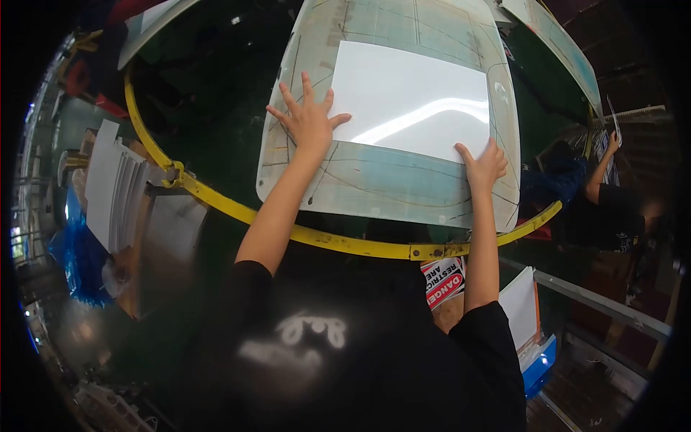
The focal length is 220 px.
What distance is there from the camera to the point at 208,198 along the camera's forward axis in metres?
0.521

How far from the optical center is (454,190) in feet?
1.425

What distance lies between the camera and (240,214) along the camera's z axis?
52.6 cm

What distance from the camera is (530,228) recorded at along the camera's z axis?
1.975 feet

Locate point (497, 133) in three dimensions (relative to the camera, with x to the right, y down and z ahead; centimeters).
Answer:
(35.0, -20.5, 41.1)

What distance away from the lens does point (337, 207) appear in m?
0.401

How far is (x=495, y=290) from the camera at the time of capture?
32.7 cm

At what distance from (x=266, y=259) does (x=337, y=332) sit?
0.152 meters

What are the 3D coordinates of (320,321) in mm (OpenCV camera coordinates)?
(-34, 117, 233)

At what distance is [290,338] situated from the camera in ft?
0.648

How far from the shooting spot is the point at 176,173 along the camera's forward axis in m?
0.487

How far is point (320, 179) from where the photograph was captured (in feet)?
1.300

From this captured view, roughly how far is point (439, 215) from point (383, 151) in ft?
0.586

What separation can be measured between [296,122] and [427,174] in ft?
0.872

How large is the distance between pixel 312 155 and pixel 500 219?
0.445m

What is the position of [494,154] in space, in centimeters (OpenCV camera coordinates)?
(29.4, -13.3, 36.3)
